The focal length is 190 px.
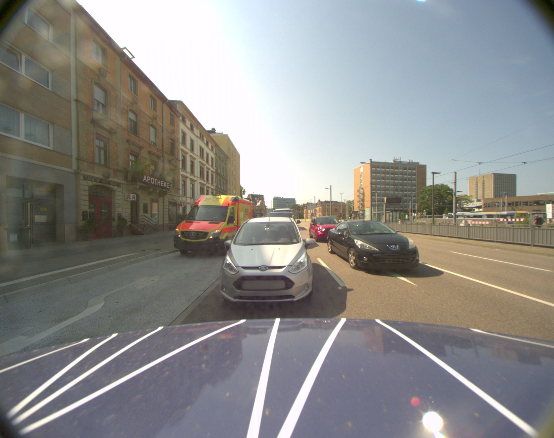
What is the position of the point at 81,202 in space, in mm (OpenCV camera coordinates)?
(-12993, -1229, 12877)

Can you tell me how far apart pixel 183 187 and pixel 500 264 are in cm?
3032

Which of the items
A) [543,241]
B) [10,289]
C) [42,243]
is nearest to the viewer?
[10,289]

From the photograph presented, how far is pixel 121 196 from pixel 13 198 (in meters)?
6.01

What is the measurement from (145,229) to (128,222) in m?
1.45

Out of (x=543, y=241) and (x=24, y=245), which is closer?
(x=543, y=241)

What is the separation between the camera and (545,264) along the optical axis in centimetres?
684

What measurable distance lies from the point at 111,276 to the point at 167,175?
18.8 meters

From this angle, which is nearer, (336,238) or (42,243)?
(336,238)

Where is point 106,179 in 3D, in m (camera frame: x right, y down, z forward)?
(-12.77, -3.07, 14.52)

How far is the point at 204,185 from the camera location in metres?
33.4

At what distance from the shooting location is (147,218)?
19416mm

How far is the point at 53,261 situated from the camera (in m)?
7.10

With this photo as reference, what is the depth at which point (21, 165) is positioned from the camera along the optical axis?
10.0 meters

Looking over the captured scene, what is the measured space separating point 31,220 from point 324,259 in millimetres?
15992

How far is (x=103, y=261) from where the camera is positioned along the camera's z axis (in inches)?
270

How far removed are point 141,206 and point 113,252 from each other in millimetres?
11099

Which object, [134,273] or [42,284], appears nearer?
[42,284]

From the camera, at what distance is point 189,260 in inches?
291

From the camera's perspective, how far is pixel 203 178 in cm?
3359

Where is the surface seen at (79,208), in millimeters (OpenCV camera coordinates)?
(-13011, -825, 12739)

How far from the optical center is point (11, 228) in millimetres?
10040

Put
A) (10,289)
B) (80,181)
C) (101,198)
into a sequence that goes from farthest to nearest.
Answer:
1. (101,198)
2. (80,181)
3. (10,289)
